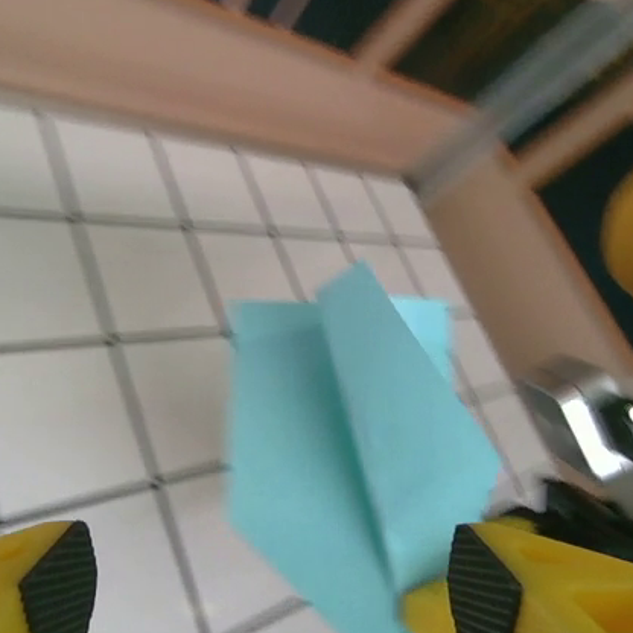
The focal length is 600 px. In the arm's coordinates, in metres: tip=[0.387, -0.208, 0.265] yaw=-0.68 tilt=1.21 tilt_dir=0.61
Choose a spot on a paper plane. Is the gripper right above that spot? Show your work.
Paper plane: pixel (350, 451)
Spot straight below the gripper: left of the image
Gap right in the image ≈ 0.109 m
Gap up in the image ≈ 0.084 m
Image right, in the arm's axes = (cos(yaw), sin(yaw)) = (cos(-0.68), sin(-0.68)) = (0.778, -0.629)
Image up, in the arm's axes = (-sin(yaw), cos(yaw)) = (0.629, 0.778)
Move = gap right × image right + gap up × image up = 0.109 × (0.778, -0.629) + 0.084 × (0.629, 0.778) = (0.138, -0.003) m
Goal = tip + move = (0.387, -0.208) + (0.138, -0.003) = (0.525, -0.211) m
Length of the move = √(0.138² + (-0.003)²) = 0.138 m
Lined up (within 0.02 m)? 0.138 ≥ 0.02, so no
